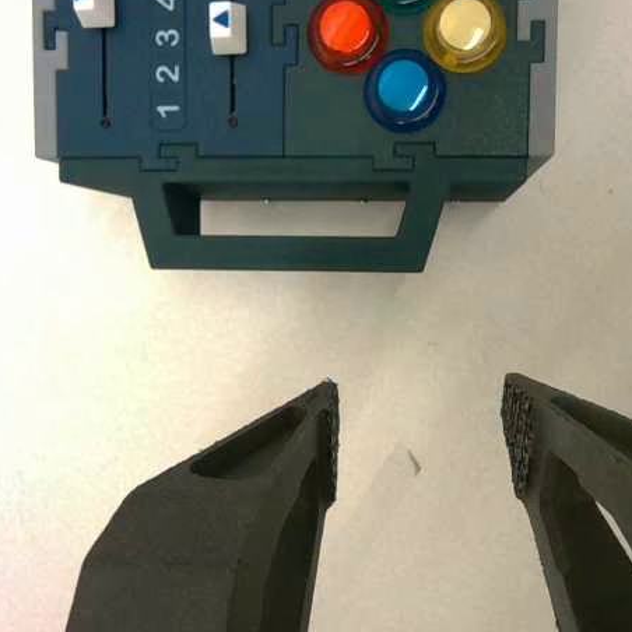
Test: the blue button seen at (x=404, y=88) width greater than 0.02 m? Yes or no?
Yes.
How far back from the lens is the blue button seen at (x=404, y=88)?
23.3 cm.
